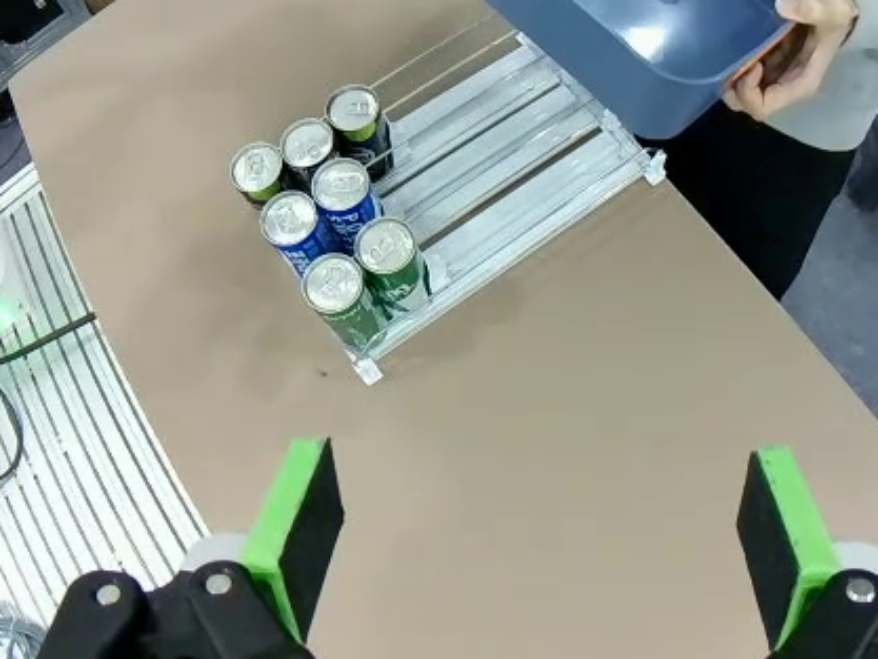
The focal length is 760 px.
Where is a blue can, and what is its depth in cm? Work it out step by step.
Pixel: (344, 190)
Opposite edges: (322, 213), (373, 193)
Size in the image = sqrt((373 - 322)^2 + (213 - 193)^2) = 55 px
Actual size ≈ 4.7 cm
Depth = focal length * actual size / size in the image = 760 * 4.7 / 55 = 64.9 cm
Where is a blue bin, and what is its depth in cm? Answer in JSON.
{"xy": [605, 36], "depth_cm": 51.9}
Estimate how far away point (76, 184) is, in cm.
80.9
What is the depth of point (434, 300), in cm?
74.3
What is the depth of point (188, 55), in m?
0.875
